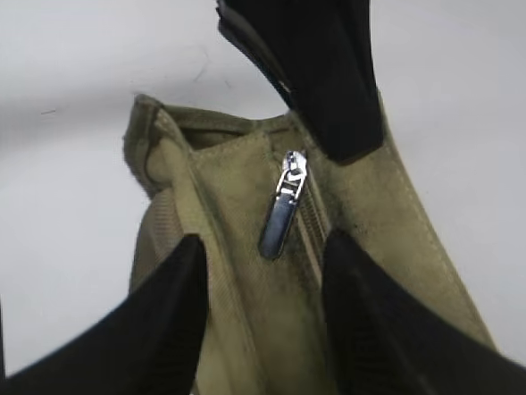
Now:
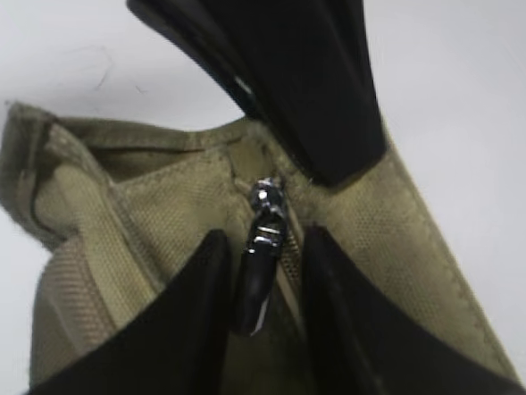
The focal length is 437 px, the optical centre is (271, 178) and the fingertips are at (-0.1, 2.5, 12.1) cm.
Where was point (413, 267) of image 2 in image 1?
[400, 222]
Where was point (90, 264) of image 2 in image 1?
[176, 205]
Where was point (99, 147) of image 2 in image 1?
[187, 127]
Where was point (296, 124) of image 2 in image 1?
[315, 115]
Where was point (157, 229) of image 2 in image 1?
[218, 183]
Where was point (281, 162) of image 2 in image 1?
[307, 140]
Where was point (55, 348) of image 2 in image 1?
[148, 264]
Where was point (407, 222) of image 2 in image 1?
[397, 192]
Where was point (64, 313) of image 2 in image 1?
[156, 236]
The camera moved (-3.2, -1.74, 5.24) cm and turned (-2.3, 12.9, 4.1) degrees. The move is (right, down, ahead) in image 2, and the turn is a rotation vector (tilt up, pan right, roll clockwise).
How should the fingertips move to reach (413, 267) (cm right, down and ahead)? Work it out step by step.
In image 1: (400, 222)
Lens distortion: small
With the camera's turn undone = (400, 222) rotated by (2.3, -12.9, -4.1) degrees = (300, 197)
Shift in x = 300 - 413 = -113 px
Pixels from centre = 300 - 271 = 29 px
Depth = (focal length * move right - pixels from centre * move ahead) / shift = (437 * (-3.2) - 29 * 5.24) / (-113) = (-1398.4 - 151.96) / (-113) = -1550.36 / (-113) = 13.7 cm
Right of the camera = (x - centre x) * depth / focal length = (413 - 271) * 13.7 / 437 = 4.5 cm
Down from the camera = (y - centre y) * depth / focal length = (267 - 178) * 13.7 / 437 = 2.8 cm
Offset = (right, down, depth) - fingertips = (4.5, 2.8, 13.7) - (-0.1, 2.5, 12.1) = (4.6, 0.3, 1.6) cm
Would closing now pinch that exact spot? maybe
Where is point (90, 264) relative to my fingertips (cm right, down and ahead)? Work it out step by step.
In image 1: (176, 205)
Lens distortion: small
With the camera's turn undone = (176, 205) rotated by (2.3, -12.9, -4.1) degrees = (68, 200)
Shift in y = 200 - 264 = -64 px
Pixels from centre = 200 - 178 = 22 px
Depth = (focal length * move down - pixels from centre * move ahead) / shift = (437 * (-1.74) - 22 * 5.24) / (-64) = (-760.38 - 115.28) / (-64) = -875.66 / (-64) = 13.7 cm
Right of the camera = (x - centre x) * depth / focal length = (90 - 271) * 13.7 / 437 = -5.7 cm
Down from the camera = (y - centre y) * depth / focal length = (264 - 178) * 13.7 / 437 = 2.7 cm
Offset = (right, down, depth) - fingertips = (-5.7, 2.7, 13.7) - (-0.1, 2.5, 12.1) = (-5.6, 0.2, 1.6) cm
Would closing now pinch that exact spot? no
